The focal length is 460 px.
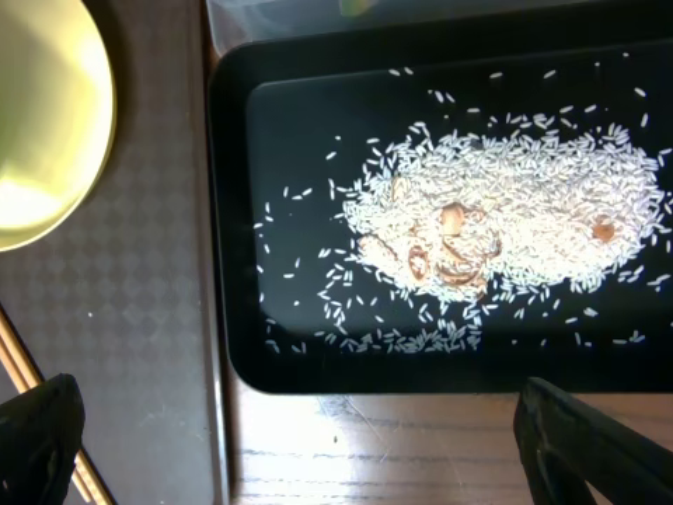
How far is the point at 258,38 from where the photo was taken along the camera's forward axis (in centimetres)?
25.8

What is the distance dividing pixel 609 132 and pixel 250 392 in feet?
0.848

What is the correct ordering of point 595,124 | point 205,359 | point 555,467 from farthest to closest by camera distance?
point 205,359, point 595,124, point 555,467

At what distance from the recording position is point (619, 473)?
0.218 feet

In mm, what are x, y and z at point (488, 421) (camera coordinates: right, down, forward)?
(92, 103, 287)

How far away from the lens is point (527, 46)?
25.6 centimetres

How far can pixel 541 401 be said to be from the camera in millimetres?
87

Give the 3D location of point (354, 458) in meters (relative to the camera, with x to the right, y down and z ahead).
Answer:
(0.011, 0.132, 0.294)

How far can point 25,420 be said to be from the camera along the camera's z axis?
7.6 centimetres

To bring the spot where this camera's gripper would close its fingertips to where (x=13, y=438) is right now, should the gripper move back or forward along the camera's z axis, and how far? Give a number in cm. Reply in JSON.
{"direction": "back", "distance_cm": 2.1}

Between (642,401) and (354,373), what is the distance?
16.7 cm

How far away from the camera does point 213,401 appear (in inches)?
11.44

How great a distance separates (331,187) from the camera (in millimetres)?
272

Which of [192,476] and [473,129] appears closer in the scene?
[473,129]

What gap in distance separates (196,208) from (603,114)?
23.7cm

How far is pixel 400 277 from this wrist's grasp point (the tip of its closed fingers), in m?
0.188

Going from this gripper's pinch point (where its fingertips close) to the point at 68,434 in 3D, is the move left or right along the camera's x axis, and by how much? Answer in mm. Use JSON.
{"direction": "left", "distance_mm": 47}

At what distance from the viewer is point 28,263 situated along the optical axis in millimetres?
288

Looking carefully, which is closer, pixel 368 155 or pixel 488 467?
pixel 368 155

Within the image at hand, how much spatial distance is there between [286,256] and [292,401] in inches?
3.73

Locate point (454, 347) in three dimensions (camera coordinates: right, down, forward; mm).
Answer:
(70, 56, 279)

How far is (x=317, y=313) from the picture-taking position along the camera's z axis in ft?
0.924

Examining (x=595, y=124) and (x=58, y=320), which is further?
(x=58, y=320)

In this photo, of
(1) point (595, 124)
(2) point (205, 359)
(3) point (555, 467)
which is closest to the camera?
(3) point (555, 467)

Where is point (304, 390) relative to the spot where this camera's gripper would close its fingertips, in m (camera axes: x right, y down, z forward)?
(-0.008, 0.042, 0.156)

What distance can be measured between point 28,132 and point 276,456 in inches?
10.54

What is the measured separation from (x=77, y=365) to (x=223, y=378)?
103mm
